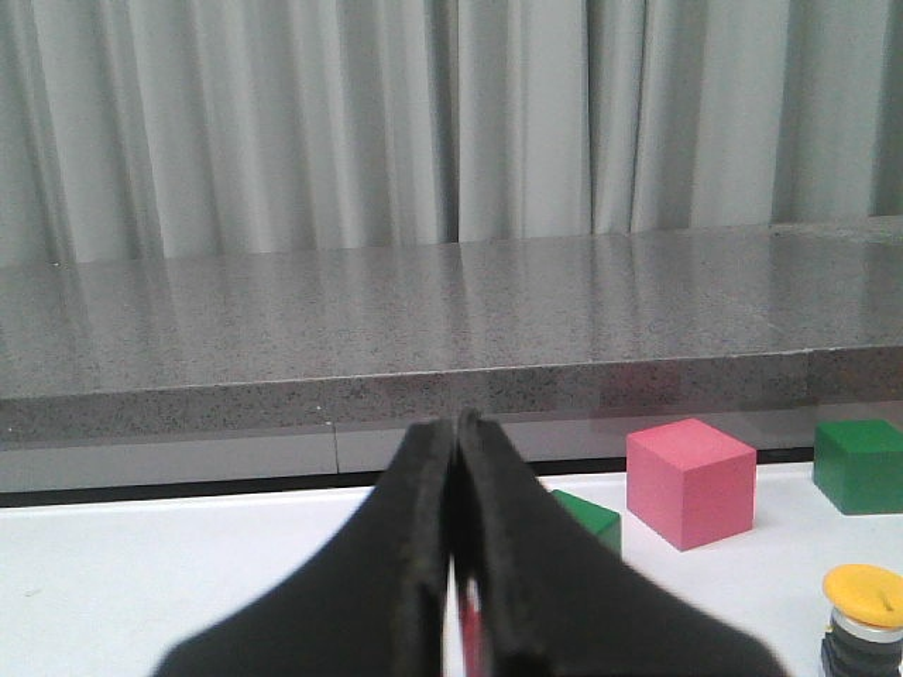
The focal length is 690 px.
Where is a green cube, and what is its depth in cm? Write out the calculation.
Pixel: (857, 473)
Endpoints: (858, 421), (858, 514)
Apparent span = 514 − 421 = 93 px
Actual span ≈ 6.7 cm
Distance from the camera = focal length × actual span / apparent span = 690 × 6.7 / 93 = 49.7 cm
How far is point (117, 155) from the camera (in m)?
1.14
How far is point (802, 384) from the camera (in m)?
0.54
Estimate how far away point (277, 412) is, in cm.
54.3
